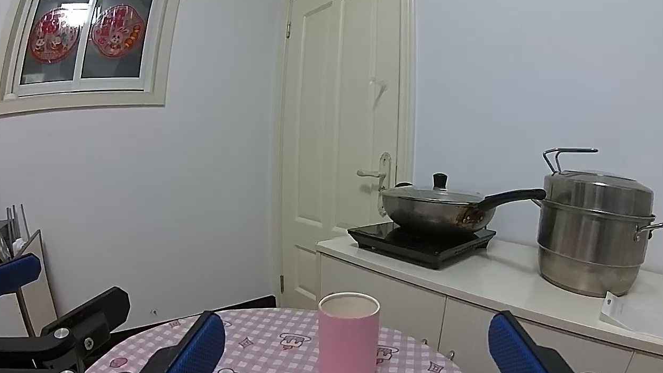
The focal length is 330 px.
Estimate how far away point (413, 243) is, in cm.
75.6
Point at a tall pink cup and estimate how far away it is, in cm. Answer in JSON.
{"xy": [355, 321], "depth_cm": 38.4}
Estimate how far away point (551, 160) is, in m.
0.845
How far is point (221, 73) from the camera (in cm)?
158.4
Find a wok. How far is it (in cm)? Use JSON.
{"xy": [420, 209], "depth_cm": 77.2}
